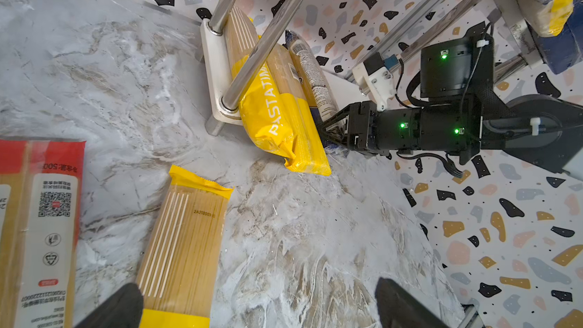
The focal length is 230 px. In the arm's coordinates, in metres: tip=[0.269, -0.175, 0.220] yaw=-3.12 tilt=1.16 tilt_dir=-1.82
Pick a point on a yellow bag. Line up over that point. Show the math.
Yellow bag: at (266, 123)
Going straight down, the gripper lands at: (153, 324)
Error right in the picture ~ 0.069 m
Error up in the picture ~ 0.203 m
Picture right, in the arm's axes = (cos(yaw), sin(yaw)) = (cos(-3.12), sin(-3.12)) = (-1.000, -0.022)
Picture up, in the arm's axes = (-sin(yaw), cos(yaw)) = (0.022, -1.000)
Move = error right * picture right + error up * picture up = 0.069 * (-1.000, -0.022) + 0.203 * (0.022, -1.000) = (-0.065, -0.205) m
New position = tip + move = (0.269, -0.175) + (-0.065, -0.205) = (0.204, -0.380) m
Length of the move = sqrt((-0.065)**2 + (-0.205)**2) = 0.215 m
Already lined up (within 0.02 m)? 0.215 >= 0.02, so no
